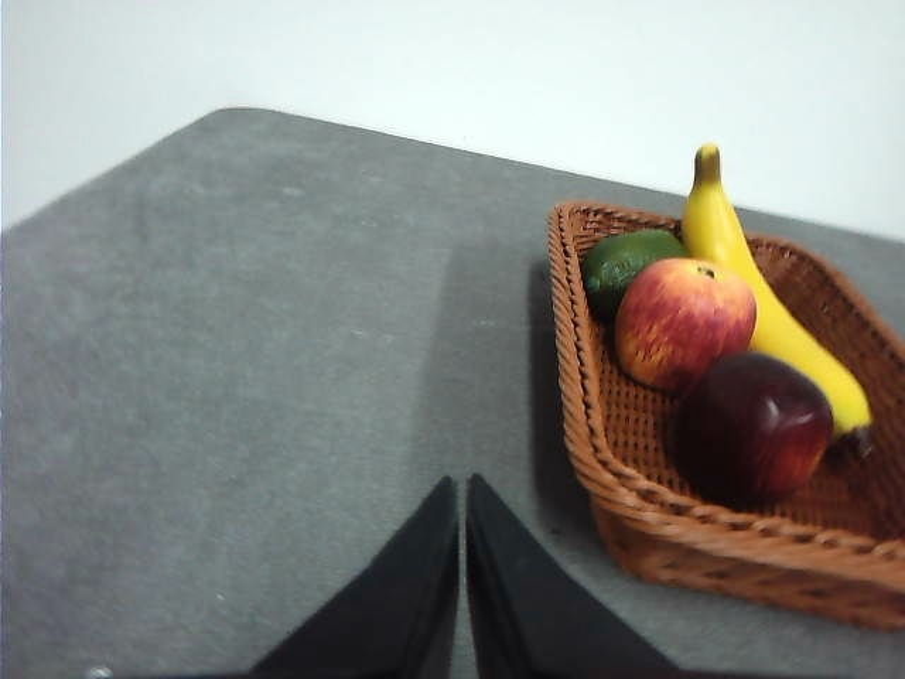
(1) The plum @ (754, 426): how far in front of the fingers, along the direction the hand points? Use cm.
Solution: 13.4 centimetres ahead.
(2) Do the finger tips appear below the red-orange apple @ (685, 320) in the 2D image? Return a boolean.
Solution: True.
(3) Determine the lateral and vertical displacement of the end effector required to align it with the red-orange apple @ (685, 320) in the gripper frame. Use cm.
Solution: Move 11.1 centimetres right and 3.3 centimetres down.
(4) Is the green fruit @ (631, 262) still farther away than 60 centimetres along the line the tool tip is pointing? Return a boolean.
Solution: false
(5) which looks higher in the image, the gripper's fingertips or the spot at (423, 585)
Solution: In the image, the gripper's fingertips appear higher than the spot at (423, 585).
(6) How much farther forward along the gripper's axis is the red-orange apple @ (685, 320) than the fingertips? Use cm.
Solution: Around 20.2 centimetres forward.
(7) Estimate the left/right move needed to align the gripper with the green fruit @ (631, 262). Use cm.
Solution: It's 10.0 centimetres right.
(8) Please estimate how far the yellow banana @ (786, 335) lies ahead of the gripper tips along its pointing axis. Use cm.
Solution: About 23.0 centimetres, forward only.
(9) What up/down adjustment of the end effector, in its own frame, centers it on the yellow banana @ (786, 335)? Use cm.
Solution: You'd move 5.2 centimetres down.
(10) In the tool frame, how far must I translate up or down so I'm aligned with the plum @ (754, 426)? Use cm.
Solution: Move 5.6 centimetres down.
